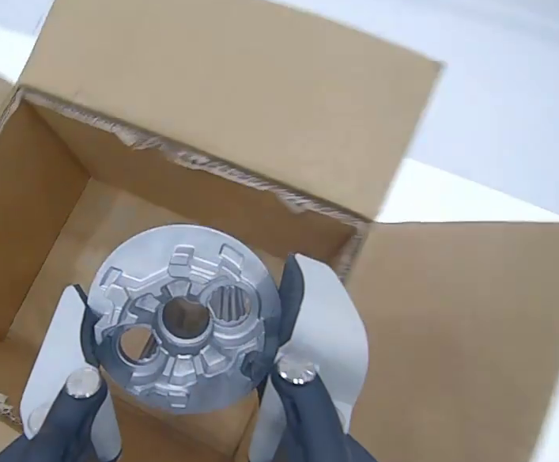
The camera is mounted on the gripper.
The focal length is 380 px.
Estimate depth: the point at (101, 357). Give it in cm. 9.8 cm
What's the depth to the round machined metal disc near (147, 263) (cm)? 10.4 cm
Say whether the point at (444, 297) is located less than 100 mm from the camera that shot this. No
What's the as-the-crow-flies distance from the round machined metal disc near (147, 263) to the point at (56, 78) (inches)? 10.6 in
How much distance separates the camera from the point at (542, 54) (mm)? 1339 mm
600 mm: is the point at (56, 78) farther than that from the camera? No
